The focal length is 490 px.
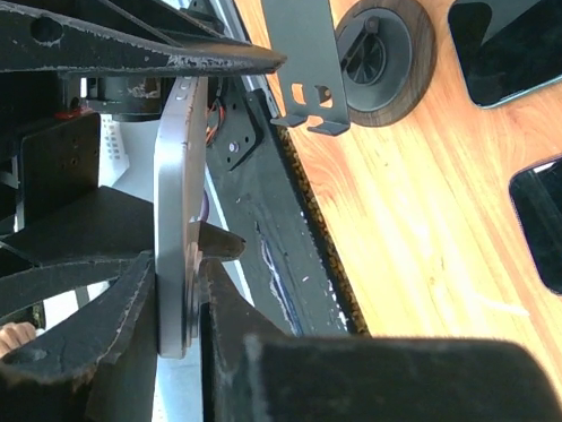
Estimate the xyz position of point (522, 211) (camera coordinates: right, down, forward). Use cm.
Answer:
(13.2, 0.0, 29.5)

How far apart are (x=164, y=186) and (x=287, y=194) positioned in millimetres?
354

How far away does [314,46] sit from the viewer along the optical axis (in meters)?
0.31

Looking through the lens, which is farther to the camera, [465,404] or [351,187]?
[351,187]

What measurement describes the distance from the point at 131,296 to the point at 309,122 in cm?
33.3

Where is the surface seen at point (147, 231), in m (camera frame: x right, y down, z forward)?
(-0.058, 0.009, 0.204)

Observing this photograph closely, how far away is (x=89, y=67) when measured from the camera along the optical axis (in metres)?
0.14

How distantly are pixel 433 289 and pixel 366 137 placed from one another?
0.12m

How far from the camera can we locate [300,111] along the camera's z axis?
13.92 inches

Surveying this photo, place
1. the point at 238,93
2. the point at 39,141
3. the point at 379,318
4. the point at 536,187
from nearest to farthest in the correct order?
the point at 39,141, the point at 536,187, the point at 379,318, the point at 238,93

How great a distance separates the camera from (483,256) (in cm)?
32.3

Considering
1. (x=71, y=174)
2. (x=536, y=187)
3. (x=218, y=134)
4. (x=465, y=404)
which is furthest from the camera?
(x=218, y=134)

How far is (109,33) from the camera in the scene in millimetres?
141

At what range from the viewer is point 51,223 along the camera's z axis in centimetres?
19.0

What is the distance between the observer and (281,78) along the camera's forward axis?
0.35 meters

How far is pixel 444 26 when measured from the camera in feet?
1.06

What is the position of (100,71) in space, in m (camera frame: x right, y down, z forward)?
(-0.056, -0.043, 0.144)

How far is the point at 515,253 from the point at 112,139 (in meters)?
0.61

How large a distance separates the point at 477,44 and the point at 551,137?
6.7 cm

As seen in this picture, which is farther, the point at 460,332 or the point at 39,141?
the point at 460,332

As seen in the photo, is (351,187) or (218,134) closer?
(351,187)

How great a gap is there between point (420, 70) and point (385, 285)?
0.515ft

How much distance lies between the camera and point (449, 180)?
33.5cm
